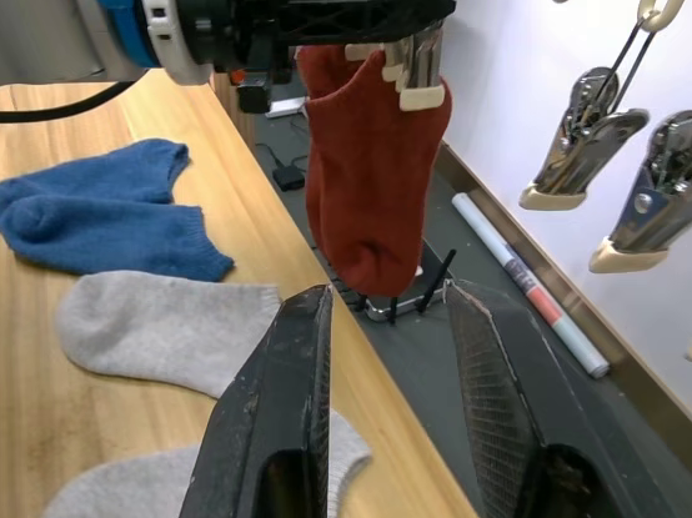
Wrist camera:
Query: How far is the blue socks located at (104, 211) from me, looking through this camera?
Result: It's 41.3 cm away.
Query: Estimate how far from the lens the surface at (325, 130) is.
Result: Roughly 31.3 cm from the viewpoint.
Query: Find the distance between the surface at (505, 332) and the camera.
Result: It's roughly 7.4 cm from the lens.
Query: What's the depth of the surface at (319, 327) in this frame?
Result: About 8.0 cm from the camera.
Query: Depth-wise, which is further back, the surface at (489, 310) or the surface at (201, 220)?
Result: the surface at (201, 220)
